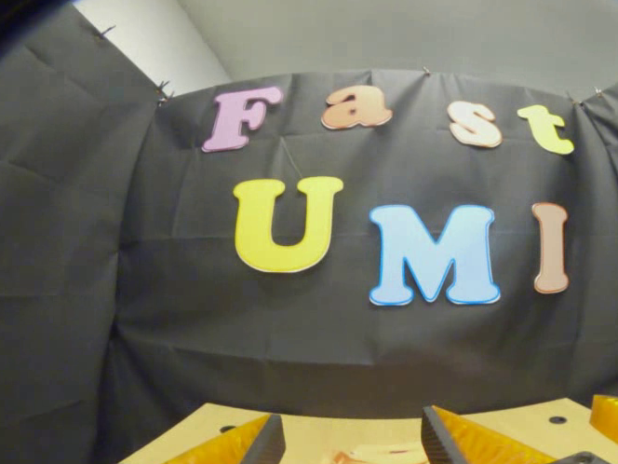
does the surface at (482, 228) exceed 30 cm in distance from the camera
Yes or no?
Yes.
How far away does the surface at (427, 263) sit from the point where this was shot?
~72.7 cm.
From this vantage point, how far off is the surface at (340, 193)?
~82.9 cm.
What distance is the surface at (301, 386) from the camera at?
~71.8 cm.
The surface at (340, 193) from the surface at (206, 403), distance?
~83.0 cm.
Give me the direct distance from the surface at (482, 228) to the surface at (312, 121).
~63.4 cm.
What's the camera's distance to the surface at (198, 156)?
~97.6 cm.
